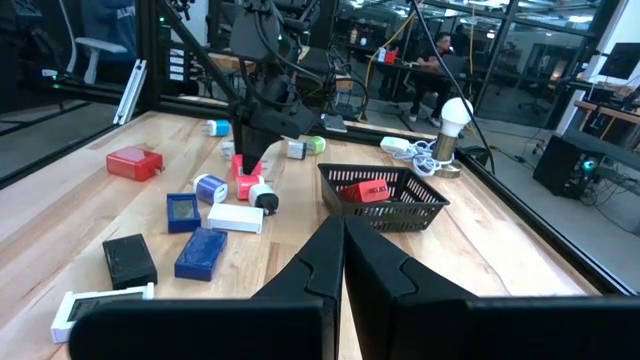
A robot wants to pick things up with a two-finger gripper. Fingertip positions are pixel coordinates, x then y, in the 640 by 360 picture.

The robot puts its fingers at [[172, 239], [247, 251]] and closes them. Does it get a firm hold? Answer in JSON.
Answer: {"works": true}

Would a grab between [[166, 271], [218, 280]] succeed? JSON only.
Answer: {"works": true}

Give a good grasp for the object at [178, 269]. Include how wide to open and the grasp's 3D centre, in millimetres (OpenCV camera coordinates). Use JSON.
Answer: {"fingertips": [[174, 252], [230, 262]], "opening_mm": 57, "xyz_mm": [-118, 77, 328]}

